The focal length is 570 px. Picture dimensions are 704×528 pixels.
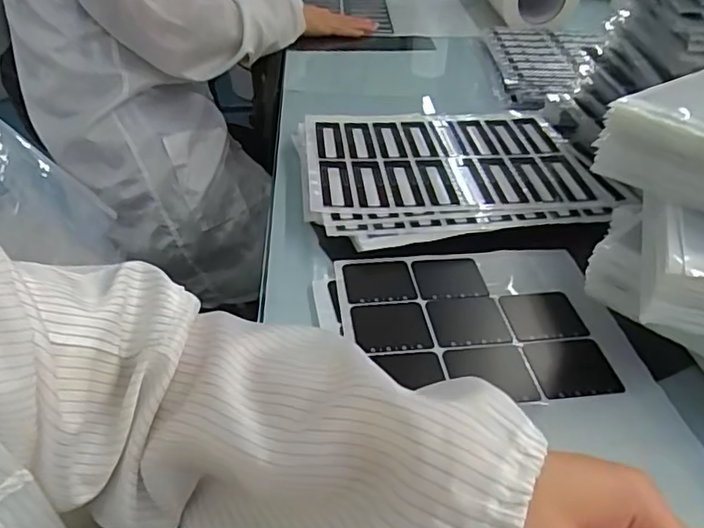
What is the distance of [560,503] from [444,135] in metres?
0.49

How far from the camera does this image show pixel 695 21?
0.42 metres

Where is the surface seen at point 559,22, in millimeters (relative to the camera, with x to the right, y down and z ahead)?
(355, -413, 974)

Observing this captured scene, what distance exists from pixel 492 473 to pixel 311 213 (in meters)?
0.34

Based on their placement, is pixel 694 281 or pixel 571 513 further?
pixel 694 281

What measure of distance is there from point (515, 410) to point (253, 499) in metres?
0.14

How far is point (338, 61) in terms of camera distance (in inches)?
38.27

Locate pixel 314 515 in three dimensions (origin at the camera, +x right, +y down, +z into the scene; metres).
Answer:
(-0.018, 0.117, 0.265)

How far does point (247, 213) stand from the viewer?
0.89 meters

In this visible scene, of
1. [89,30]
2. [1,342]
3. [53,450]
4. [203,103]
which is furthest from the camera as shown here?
[203,103]

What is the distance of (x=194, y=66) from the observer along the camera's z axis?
0.78 meters

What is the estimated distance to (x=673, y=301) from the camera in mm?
297

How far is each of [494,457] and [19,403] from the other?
0.678 feet

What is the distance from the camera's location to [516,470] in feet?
0.70

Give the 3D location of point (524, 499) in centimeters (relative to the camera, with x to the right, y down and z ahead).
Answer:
(6.3, 8.6, 20.7)

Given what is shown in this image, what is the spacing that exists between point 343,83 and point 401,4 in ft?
0.85

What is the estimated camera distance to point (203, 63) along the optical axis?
2.530 ft

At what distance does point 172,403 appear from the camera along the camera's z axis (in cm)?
30.6

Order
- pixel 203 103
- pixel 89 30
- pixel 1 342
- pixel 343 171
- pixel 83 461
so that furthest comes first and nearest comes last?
pixel 203 103 → pixel 89 30 → pixel 343 171 → pixel 83 461 → pixel 1 342

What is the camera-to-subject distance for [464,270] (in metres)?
0.49

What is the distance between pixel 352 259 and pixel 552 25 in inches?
28.37

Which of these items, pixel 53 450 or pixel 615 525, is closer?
pixel 615 525

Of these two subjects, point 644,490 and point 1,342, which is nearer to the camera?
point 644,490
